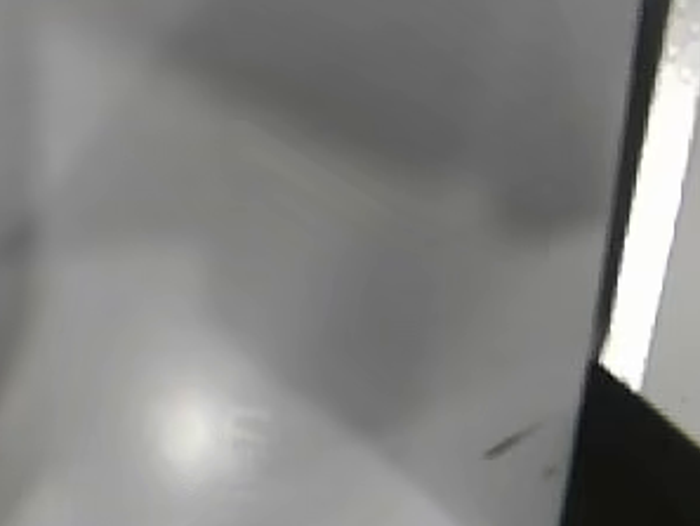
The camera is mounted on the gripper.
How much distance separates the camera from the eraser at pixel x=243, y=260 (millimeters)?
Roughly 95 mm
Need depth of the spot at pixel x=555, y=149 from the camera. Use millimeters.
Roughly 93 mm
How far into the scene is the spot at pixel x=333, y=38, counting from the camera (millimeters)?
Roughly 88 mm
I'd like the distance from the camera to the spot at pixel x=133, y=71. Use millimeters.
Roughly 88 mm
